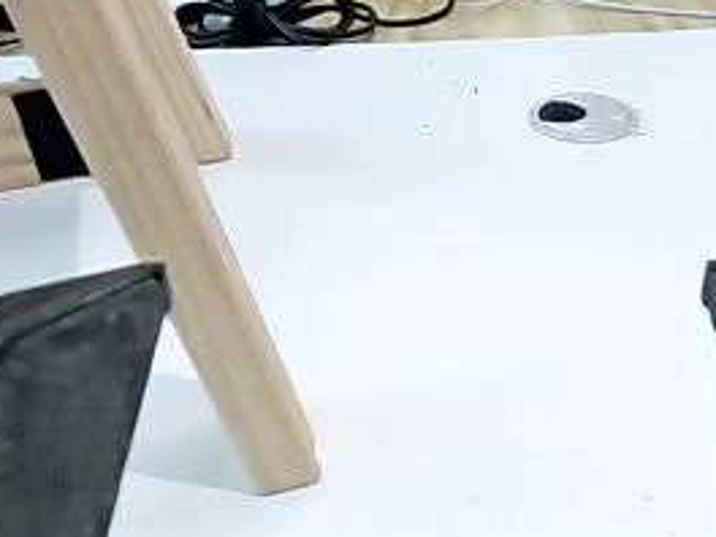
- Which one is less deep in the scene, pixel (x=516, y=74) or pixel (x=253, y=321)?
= pixel (x=253, y=321)
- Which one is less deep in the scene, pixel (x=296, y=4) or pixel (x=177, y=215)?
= pixel (x=177, y=215)
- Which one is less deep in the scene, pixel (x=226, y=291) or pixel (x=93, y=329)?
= pixel (x=93, y=329)
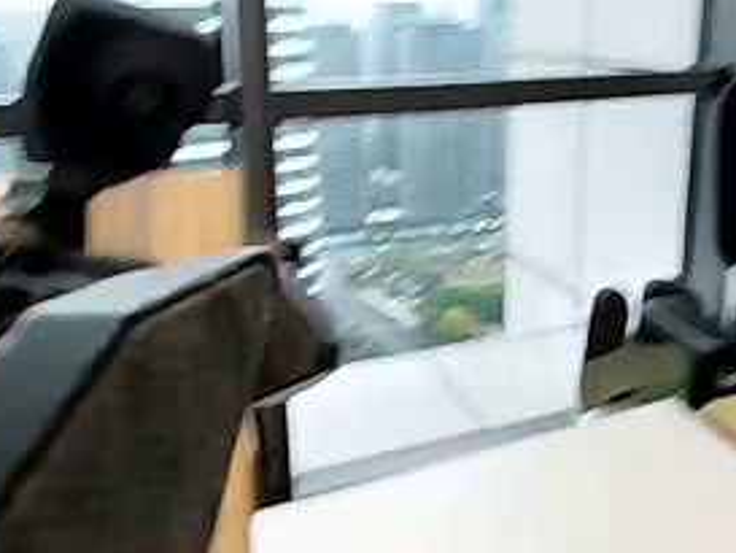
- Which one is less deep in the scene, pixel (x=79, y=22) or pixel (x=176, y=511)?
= pixel (x=176, y=511)
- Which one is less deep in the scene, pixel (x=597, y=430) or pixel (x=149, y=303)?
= pixel (x=149, y=303)
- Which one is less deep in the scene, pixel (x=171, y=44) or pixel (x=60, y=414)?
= pixel (x=60, y=414)
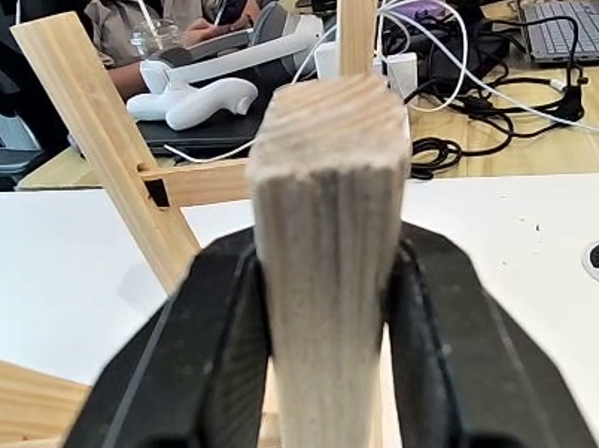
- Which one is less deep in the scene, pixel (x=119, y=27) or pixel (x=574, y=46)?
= pixel (x=574, y=46)
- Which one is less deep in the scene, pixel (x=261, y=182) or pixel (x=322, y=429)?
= pixel (x=261, y=182)
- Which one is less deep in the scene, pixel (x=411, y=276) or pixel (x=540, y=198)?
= pixel (x=411, y=276)
